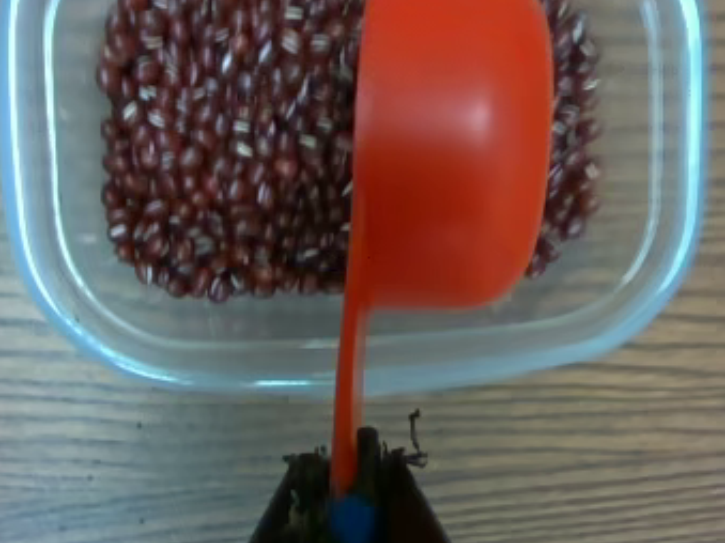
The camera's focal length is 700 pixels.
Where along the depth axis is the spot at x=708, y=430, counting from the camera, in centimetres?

25.9

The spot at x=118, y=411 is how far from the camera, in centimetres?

22.2

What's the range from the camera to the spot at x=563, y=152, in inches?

7.6

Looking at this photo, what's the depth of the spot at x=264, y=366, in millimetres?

156

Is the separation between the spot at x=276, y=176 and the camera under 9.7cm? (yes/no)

No.

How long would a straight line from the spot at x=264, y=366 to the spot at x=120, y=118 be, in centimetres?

7.5

